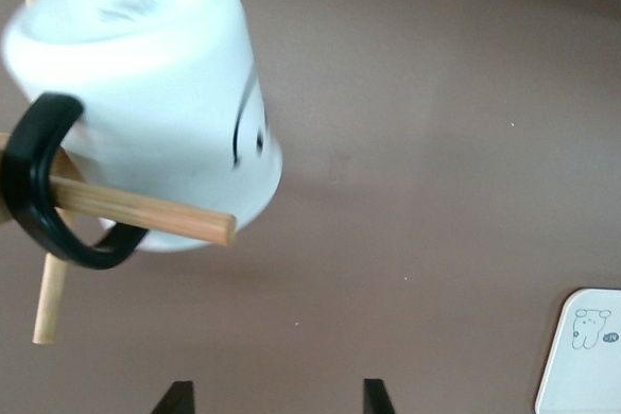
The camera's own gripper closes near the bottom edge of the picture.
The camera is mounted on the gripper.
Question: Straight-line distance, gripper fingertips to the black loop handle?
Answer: Around 127mm to the black loop handle.

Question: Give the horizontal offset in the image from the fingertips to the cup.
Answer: I'd say 36mm left.

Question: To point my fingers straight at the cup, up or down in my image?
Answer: Move the hand up.

